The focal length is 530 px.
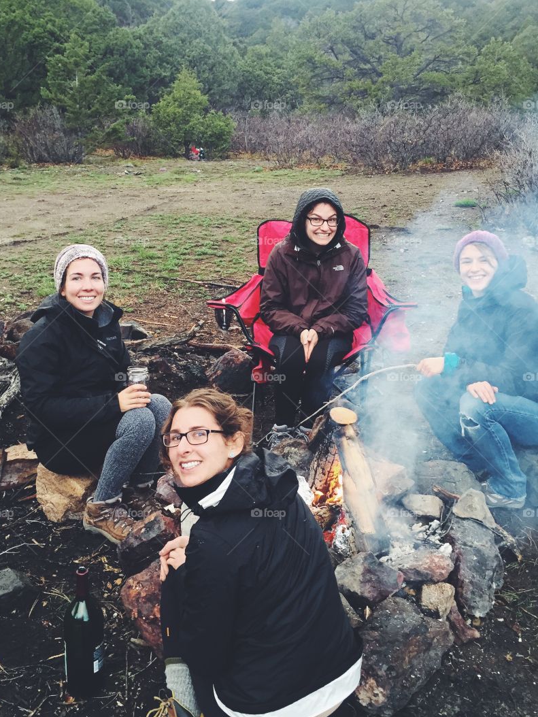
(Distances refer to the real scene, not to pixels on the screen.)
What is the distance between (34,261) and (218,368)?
363 centimetres

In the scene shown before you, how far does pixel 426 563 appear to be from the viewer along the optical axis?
2.33m

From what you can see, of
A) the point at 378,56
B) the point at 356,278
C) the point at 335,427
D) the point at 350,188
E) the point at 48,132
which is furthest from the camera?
the point at 378,56

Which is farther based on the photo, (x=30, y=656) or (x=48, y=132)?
(x=48, y=132)

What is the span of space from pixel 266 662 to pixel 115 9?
42.2 metres

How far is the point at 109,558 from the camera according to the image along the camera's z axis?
2584 millimetres

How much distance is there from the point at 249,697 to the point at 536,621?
4.47 feet

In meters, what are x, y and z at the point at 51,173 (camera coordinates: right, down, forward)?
(-5.35, -4.54, 12.73)

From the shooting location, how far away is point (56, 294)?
8.63 ft

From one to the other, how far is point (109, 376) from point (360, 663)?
180cm

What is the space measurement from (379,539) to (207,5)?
38.6 metres

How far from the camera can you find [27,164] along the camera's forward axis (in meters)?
13.8

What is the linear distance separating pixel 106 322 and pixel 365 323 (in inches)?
73.7

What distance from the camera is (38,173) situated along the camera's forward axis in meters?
12.6

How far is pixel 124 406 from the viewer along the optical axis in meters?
2.65

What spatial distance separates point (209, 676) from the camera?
5.31 feet

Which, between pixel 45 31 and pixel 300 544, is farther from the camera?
pixel 45 31

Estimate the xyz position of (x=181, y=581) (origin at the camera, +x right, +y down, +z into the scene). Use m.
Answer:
(-0.28, 0.71, 1.72)

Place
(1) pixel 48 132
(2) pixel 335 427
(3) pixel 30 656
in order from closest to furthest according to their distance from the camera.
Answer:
(3) pixel 30 656 < (2) pixel 335 427 < (1) pixel 48 132

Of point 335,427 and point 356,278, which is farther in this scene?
point 356,278

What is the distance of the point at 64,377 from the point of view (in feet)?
8.68

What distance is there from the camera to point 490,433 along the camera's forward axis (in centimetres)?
280

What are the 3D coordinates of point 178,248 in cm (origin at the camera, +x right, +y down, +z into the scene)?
(-119, -145, 689)
